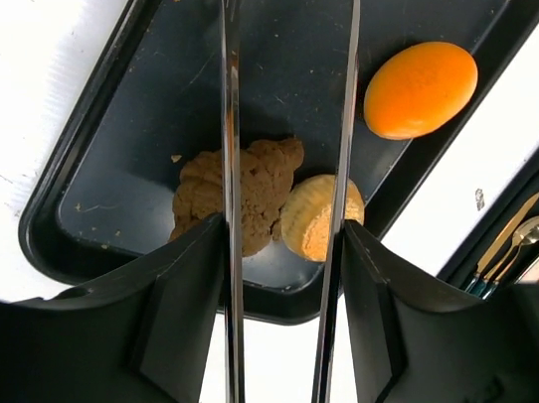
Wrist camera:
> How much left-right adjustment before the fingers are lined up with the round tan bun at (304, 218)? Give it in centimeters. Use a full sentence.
Relative to the jaws, the side-to-side position of the round tan bun at (304, 218) is 1.0 centimeters to the right.
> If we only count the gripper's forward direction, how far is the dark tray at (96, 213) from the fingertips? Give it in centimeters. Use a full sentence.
Only counting the approach direction, the dark tray at (96, 213) is forward of the fingertip plane by 5.4 centimeters.
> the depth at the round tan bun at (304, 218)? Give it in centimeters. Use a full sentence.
The distance between the lens and the round tan bun at (304, 218) is 26.7 centimeters.
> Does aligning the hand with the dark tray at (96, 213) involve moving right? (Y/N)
N
